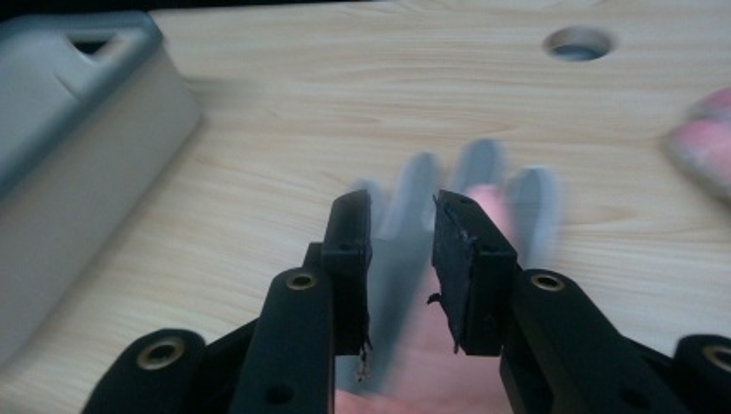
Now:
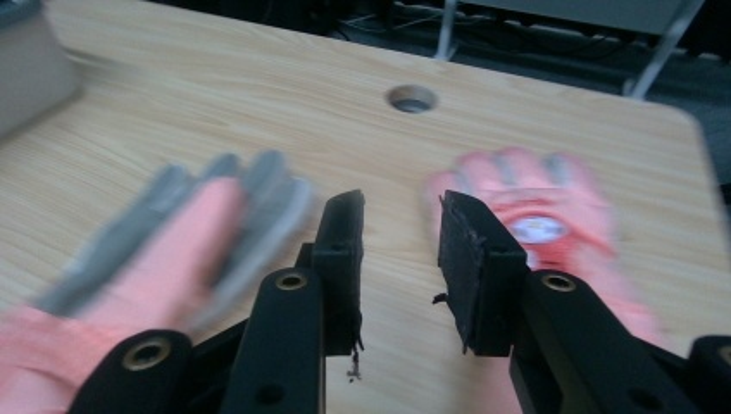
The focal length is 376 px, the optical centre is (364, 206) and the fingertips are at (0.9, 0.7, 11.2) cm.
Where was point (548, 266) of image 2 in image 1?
out of view
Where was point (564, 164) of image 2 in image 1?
out of view
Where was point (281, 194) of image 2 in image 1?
[520, 190]
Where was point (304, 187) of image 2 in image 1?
[547, 176]
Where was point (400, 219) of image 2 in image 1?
[659, 192]
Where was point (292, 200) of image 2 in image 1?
[542, 195]
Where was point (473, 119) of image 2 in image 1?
[674, 50]
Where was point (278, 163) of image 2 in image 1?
[496, 154]
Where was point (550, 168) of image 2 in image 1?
out of view
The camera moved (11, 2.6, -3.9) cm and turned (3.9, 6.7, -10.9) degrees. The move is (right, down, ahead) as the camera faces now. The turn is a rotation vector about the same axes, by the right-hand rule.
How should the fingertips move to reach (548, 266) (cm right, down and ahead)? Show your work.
Same point in image 1: out of view, so can't triangulate
Estimated depth ~ 18.6 cm
Right of the camera = (x - centre x) * depth / focal length = (548 - 364) * 18.6 / 376 = 9.1 cm
Down from the camera = (y - centre y) * depth / focal length = (266 - 206) * 18.6 / 376 = 3.0 cm
From the fingertips = (right, down, depth) - fingertips = (9.1, 3.0, 18.6) - (0.9, 0.7, 11.2) = (8.2, 2.3, 7.4) cm
Is that point where the fingertips would close? no
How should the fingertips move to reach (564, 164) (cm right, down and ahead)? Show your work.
Same point in image 1: out of view, so can't triangulate
Estimated depth ~ 24.0 cm
Right of the camera = (x - centre x) * depth / focal length = (564 - 364) * 24.0 / 376 = 12.8 cm
Down from the camera = (y - centre y) * depth / focal length = (164 - 206) * 24.0 / 376 = -2.7 cm
From the fingertips = (right, down, depth) - fingertips = (12.8, -2.7, 24.0) - (0.9, 0.7, 11.2) = (11.9, -3.4, 12.8) cm
Is that point where the fingertips would close? no
